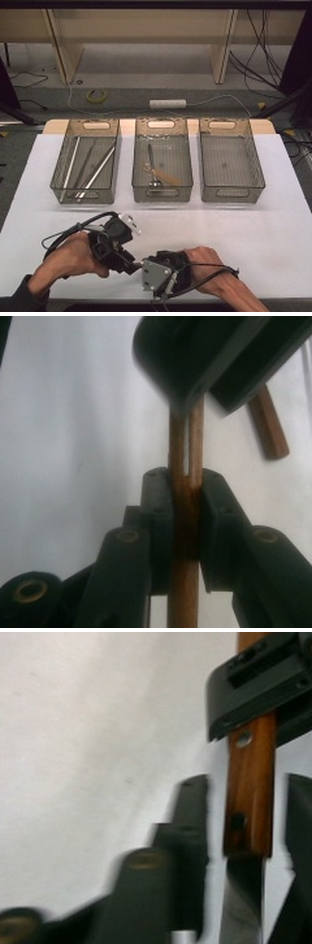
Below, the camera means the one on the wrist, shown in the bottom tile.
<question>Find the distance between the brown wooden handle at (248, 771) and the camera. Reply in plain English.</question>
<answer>Close to 0.089 metres.</answer>
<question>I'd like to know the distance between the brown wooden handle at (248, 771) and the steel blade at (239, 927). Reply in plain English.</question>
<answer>roughly 0.039 metres</answer>
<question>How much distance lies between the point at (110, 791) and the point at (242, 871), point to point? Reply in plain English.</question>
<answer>roughly 0.081 metres</answer>
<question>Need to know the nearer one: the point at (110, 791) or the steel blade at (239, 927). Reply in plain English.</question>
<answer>It's the steel blade at (239, 927).</answer>
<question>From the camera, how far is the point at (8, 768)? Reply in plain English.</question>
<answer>It's 0.152 metres away.</answer>
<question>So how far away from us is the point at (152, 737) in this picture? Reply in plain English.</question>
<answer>I'd say 0.158 metres.</answer>
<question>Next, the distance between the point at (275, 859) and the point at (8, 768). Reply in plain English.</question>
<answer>0.121 metres</answer>
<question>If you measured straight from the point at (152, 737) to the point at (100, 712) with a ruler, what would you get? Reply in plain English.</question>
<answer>Around 0.024 metres.</answer>
